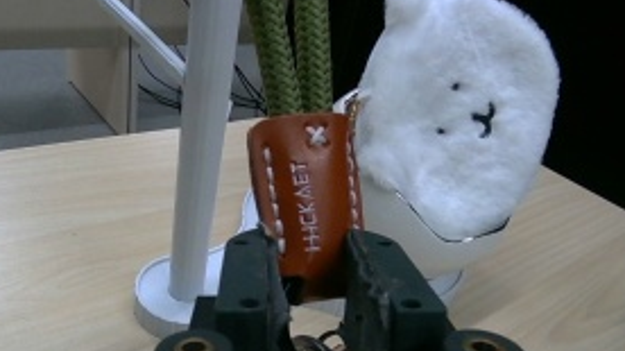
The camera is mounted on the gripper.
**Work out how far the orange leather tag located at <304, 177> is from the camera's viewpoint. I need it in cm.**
about 9.0 cm

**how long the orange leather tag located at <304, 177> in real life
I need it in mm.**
about 34 mm

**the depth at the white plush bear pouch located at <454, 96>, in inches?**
about 11.1 in

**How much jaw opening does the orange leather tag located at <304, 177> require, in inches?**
about 0.8 in

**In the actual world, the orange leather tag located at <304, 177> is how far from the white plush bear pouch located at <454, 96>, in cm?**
about 22.7 cm

